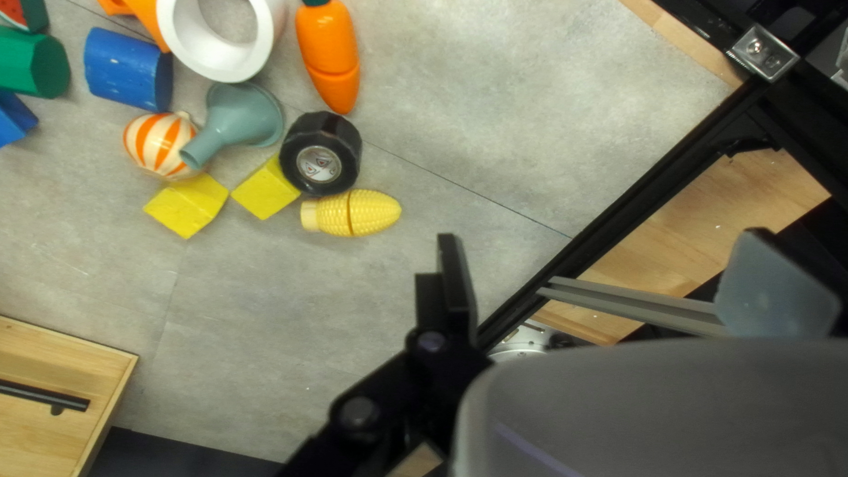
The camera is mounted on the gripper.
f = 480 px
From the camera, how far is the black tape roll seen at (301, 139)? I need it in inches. That's 12.7 inches.
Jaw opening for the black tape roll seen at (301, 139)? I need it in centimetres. Around 5.4 centimetres across.
